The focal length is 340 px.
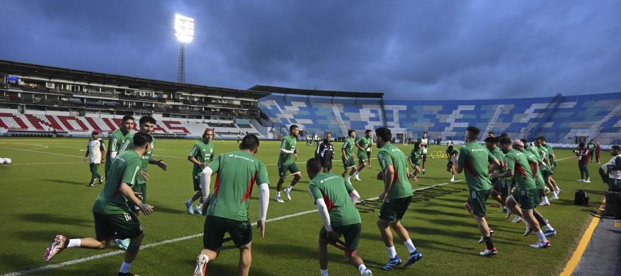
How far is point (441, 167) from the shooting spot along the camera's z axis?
79.9ft

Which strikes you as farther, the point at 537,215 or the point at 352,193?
the point at 537,215

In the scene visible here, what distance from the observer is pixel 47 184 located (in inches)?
501

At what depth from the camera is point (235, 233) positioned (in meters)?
4.02

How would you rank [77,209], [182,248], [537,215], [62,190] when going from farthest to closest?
[62,190]
[77,209]
[537,215]
[182,248]

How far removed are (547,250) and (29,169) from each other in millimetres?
21246

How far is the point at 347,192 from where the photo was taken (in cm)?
465

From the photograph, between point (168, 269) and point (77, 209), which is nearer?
point (168, 269)

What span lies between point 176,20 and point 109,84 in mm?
24325

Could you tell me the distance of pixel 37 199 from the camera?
9.96 metres

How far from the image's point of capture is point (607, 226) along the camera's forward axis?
8.26 metres

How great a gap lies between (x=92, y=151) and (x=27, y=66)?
6990 cm

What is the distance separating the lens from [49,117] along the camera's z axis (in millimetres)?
66152

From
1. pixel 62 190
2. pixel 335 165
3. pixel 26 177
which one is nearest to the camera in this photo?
pixel 62 190

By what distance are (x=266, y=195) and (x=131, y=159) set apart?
185 cm

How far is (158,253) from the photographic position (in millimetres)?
5756

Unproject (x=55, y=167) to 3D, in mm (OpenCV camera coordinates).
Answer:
(-13498, 1579, 17980)

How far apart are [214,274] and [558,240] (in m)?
6.80

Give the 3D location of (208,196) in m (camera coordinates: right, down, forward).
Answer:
(-1.24, 0.71, 4.15)

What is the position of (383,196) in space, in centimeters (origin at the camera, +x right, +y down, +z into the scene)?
(113, 92, 537)

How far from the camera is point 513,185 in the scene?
7.77 m

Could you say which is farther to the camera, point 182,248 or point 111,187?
point 182,248

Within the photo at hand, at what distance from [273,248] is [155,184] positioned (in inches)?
365
